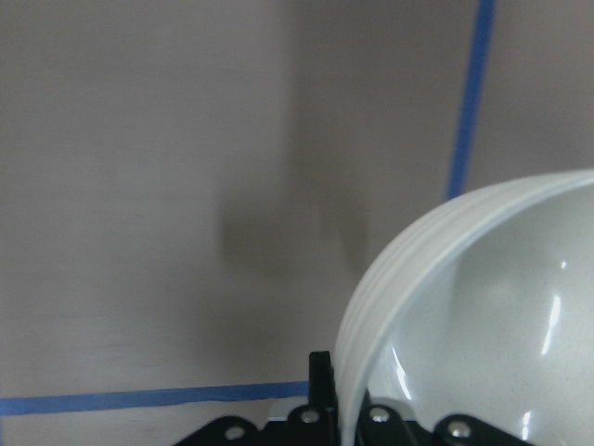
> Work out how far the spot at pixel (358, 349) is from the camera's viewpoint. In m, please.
0.123m
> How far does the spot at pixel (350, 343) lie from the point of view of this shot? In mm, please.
133mm
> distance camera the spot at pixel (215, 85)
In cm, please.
20.3cm
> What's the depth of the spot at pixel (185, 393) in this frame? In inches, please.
9.3in
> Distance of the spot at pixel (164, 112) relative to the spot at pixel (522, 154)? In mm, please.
189mm
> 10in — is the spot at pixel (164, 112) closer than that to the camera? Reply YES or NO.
YES
